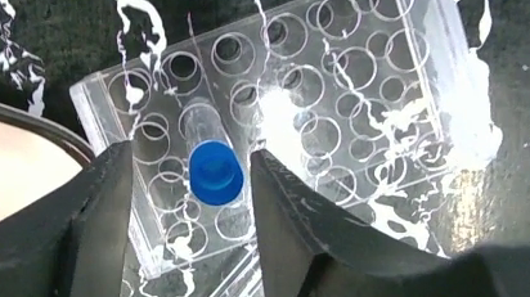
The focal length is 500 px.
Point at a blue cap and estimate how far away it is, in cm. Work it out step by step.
Position in the image: (215, 171)
Edge pixels: (213, 140), (218, 204)
Size in the image = sqrt((218 - 213)**2 + (204 - 140)**2) = 64 px
Physical size ~ 1.6 cm
Depth = focal length * physical size / size in the image = 500 * 1.6 / 64 = 12.5 cm
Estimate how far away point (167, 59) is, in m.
0.202
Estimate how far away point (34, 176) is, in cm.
19.9
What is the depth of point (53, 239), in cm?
7.7
